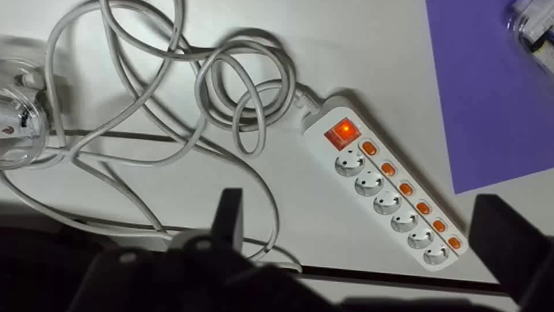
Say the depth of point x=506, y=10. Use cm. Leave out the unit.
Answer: 49
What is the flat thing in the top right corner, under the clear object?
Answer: A purple sheet or mat
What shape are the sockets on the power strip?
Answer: The sockets are round.
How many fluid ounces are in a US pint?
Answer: There are 16 US fluid ounces in a US pint.
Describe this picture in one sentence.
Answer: A white power strip with orange switches lies on a pale surface beside its loosely coiled cable, with a purple sheet at the upper right and dark gripper parts along the bottom.
